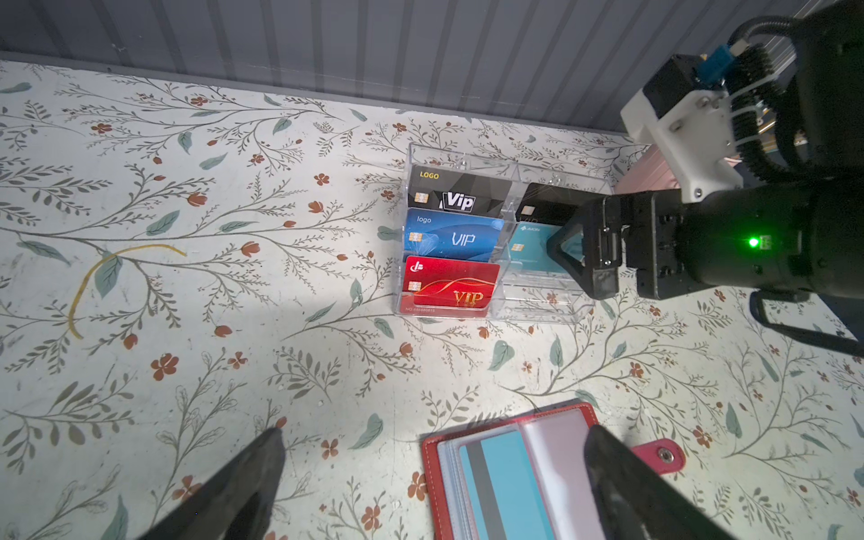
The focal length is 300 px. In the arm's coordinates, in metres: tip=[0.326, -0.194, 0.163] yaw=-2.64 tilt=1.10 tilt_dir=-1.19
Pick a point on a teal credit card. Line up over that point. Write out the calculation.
Teal credit card: at (526, 246)
Going straight down, the gripper lands at: (378, 478)
Error right in the picture ≈ 0.118 m
Error up in the picture ≈ 0.171 m
Picture right, in the arm's axes = (cos(yaw), sin(yaw)) = (cos(-2.64), sin(-2.64)) = (-0.877, -0.481)
Picture up, in the arm's axes = (-sin(yaw), cos(yaw)) = (0.481, -0.877)
Move = error right · picture right + error up · picture up = 0.118 · (-0.877, -0.481) + 0.171 · (0.481, -0.877) = (-0.021, -0.207) m
Goal = tip + move = (0.326, -0.194) + (-0.021, -0.207) = (0.305, -0.401) m
Length of the move = √((-0.021)² + (-0.207)²) = 0.208 m
Already lined up (within 0.02 m)? 0.208 ≥ 0.02, so no
